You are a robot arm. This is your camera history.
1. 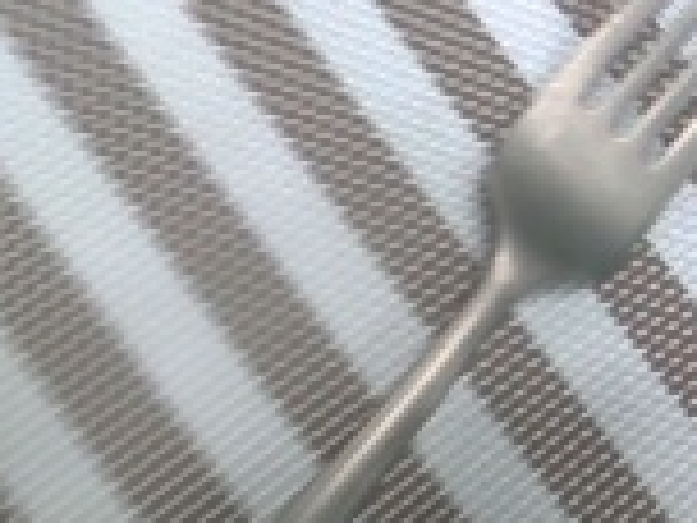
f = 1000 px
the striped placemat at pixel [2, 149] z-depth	12.5 cm
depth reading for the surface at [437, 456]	13.0 cm
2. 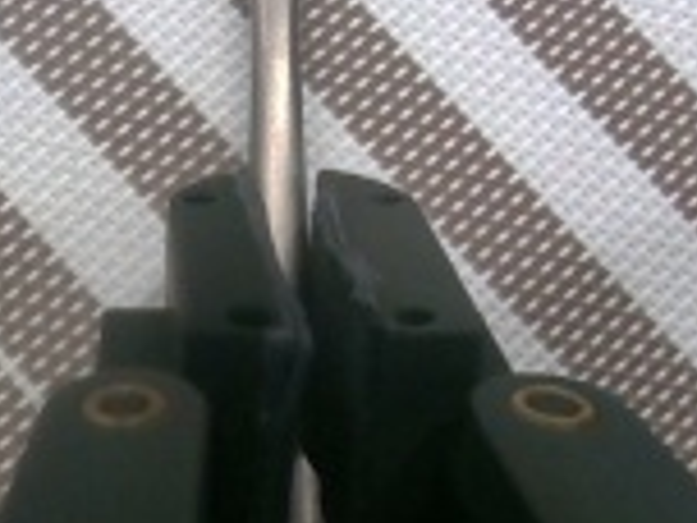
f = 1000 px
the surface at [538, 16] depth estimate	12.2 cm
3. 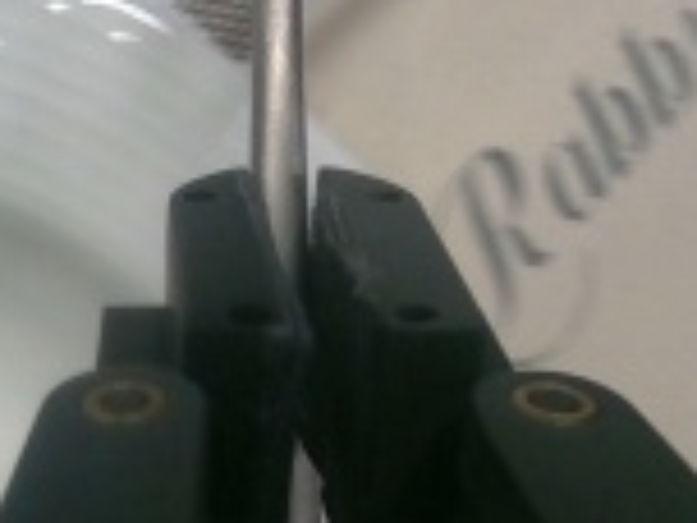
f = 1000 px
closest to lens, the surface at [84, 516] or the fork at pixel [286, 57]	the surface at [84, 516]
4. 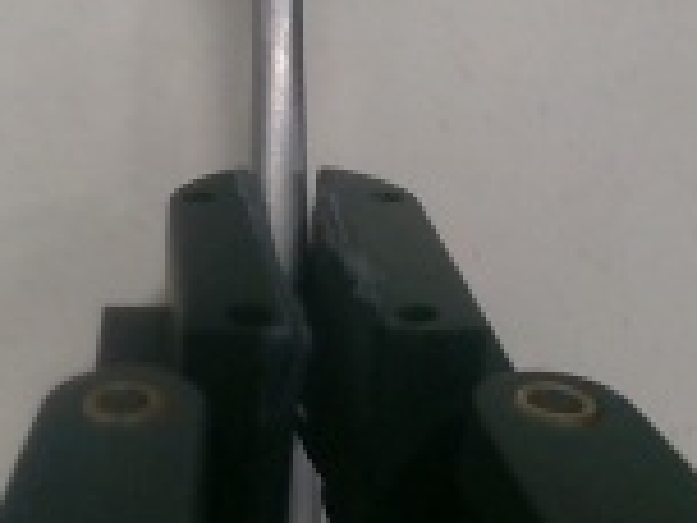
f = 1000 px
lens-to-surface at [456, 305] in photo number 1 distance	13.6 cm
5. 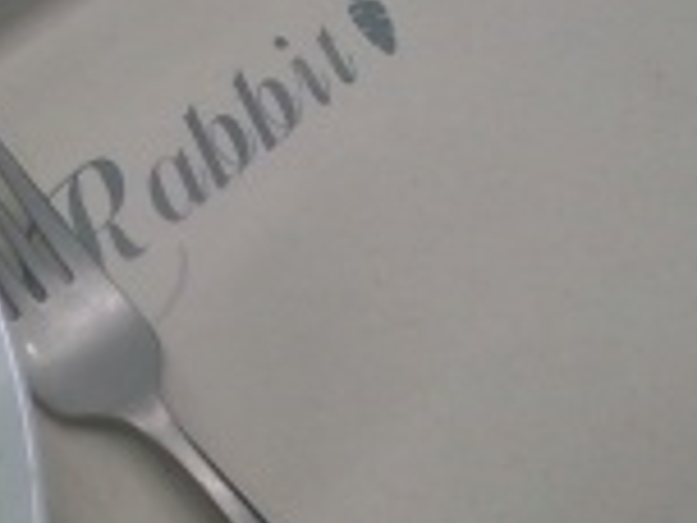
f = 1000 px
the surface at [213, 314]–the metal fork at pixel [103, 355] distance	2.1 cm
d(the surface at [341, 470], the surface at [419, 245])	4.8 cm
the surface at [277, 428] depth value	16.8 cm
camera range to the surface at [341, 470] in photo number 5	16.8 cm
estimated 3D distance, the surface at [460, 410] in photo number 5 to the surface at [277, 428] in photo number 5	3.3 cm
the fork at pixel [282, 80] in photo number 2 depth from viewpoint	11.1 cm
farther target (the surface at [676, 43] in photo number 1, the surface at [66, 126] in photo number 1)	the surface at [676, 43] in photo number 1
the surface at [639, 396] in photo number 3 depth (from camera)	17.5 cm
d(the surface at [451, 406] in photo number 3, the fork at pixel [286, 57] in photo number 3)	4.8 cm
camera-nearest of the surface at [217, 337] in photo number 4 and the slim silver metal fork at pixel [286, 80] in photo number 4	the surface at [217, 337] in photo number 4
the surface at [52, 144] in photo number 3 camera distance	13.0 cm
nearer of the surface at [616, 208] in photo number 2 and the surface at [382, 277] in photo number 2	the surface at [382, 277] in photo number 2
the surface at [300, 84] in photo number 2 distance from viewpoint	11.4 cm
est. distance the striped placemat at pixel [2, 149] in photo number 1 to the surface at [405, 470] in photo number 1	6.6 cm
